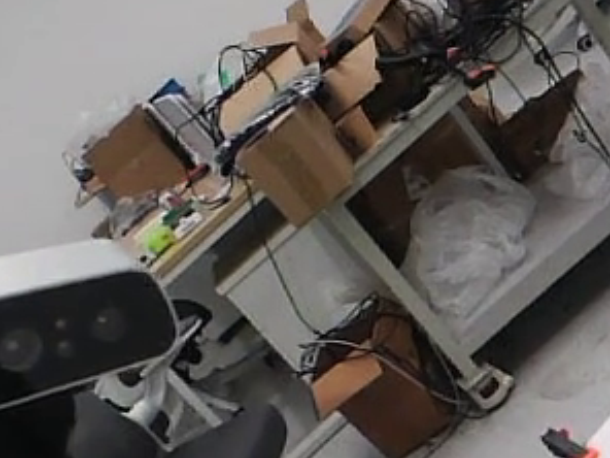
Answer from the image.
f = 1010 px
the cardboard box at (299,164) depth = 235 centimetres
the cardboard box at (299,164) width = 21 centimetres
